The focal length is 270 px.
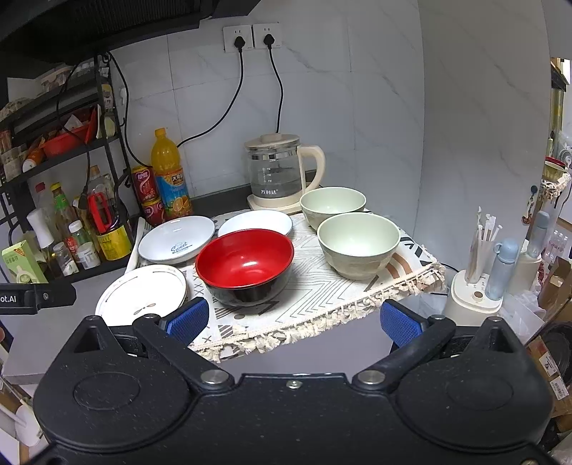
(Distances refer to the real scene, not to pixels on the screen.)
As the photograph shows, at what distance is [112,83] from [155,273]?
0.553m

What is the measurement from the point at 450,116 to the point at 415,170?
1.070 ft

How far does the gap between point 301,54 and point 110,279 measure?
2.834 ft

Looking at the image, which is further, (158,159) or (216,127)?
(216,127)

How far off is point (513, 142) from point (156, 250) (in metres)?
1.181

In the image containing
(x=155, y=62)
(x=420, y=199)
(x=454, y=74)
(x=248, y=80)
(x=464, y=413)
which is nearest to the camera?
(x=464, y=413)

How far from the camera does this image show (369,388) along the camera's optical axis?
5.2 centimetres

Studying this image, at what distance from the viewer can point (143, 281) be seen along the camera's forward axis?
1.659 ft

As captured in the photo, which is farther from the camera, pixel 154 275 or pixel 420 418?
pixel 154 275

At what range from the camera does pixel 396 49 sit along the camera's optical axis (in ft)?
2.676

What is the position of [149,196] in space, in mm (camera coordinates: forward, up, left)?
(686, 116, 417)

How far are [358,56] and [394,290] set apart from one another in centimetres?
81.2

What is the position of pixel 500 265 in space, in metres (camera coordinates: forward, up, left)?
(0.634, -0.090, -0.637)

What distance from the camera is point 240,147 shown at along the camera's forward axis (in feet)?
2.619

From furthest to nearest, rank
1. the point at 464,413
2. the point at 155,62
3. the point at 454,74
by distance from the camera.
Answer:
the point at 454,74
the point at 155,62
the point at 464,413

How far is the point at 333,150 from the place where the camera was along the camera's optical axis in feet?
3.047

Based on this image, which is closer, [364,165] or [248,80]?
[248,80]

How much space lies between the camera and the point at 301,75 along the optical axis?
2.473ft

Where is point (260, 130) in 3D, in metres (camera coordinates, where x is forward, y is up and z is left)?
(0.796, 0.338, 0.104)

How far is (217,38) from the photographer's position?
603 mm

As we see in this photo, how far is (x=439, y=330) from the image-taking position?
0.077m

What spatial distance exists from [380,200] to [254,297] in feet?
2.931

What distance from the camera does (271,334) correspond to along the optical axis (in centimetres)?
41.8
